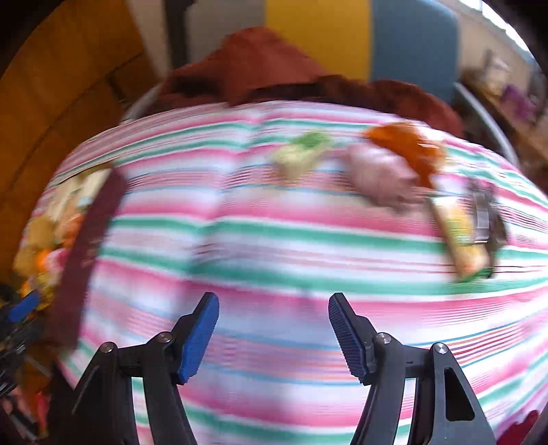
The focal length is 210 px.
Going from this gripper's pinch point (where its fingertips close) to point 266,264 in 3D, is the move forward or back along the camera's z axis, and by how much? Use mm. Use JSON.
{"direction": "forward", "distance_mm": 44}

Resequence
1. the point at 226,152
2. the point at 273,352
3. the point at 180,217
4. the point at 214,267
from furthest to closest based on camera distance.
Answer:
1. the point at 226,152
2. the point at 180,217
3. the point at 214,267
4. the point at 273,352

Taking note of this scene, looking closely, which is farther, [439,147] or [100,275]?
[100,275]

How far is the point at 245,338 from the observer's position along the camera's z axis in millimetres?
147

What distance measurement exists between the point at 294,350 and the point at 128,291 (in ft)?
0.56

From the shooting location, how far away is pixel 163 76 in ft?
3.02

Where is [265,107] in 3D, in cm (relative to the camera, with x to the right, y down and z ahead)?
(-1.1, -21.7, 29.9)

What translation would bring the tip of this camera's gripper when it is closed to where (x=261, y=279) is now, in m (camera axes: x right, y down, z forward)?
(-0.010, -0.004, 0.039)

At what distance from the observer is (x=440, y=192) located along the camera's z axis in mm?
188

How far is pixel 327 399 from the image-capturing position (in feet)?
0.39

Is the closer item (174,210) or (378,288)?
(378,288)

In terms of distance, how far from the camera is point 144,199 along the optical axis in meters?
0.23

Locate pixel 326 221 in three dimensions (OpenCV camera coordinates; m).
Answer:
(0.049, -0.016, 0.185)

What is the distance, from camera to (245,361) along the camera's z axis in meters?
0.14

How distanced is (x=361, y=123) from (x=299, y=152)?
143 mm

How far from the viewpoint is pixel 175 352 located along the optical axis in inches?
2.64

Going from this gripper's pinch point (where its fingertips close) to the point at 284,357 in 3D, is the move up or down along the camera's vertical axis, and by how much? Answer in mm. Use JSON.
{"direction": "down", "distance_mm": 51}

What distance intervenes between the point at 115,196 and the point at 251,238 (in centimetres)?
19.7

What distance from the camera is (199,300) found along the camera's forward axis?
0.17 meters

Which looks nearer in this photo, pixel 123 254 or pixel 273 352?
pixel 273 352

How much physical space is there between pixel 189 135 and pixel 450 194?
0.38 meters

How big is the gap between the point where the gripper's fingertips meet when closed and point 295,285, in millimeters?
37

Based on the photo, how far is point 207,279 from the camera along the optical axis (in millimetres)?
176

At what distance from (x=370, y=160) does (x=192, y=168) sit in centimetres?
20.3

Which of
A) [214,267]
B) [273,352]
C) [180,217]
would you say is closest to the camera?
[273,352]

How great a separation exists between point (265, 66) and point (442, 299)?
397mm

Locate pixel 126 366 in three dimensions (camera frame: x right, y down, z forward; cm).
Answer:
(-5.8, 5.0, 5.7)
